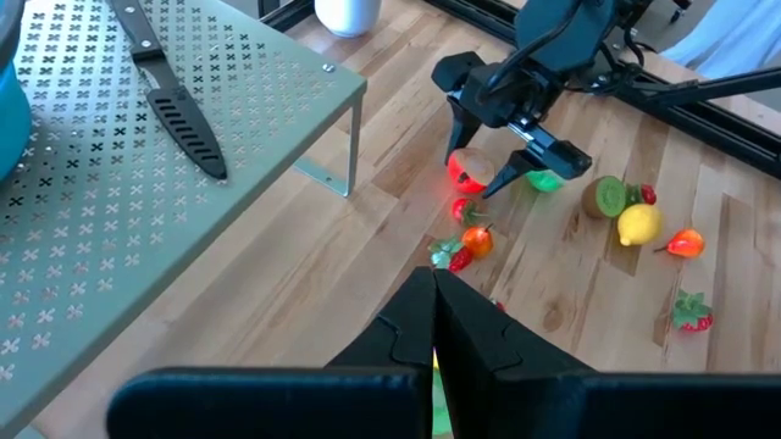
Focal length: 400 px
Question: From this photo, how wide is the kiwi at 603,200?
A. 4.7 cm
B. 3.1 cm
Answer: A

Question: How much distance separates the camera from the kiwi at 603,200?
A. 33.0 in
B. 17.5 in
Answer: B

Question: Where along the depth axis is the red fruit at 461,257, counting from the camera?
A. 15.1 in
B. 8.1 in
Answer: A

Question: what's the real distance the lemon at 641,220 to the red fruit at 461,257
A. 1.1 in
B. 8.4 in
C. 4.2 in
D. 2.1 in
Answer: B

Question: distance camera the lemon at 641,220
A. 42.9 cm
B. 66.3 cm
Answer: A

